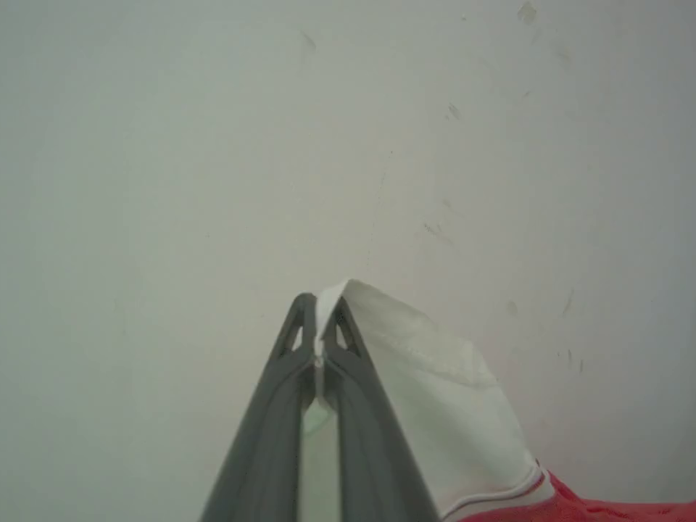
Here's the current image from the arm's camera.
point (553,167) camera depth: 11.5 inches
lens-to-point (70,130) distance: 8.3 inches
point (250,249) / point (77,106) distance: 5.6 inches
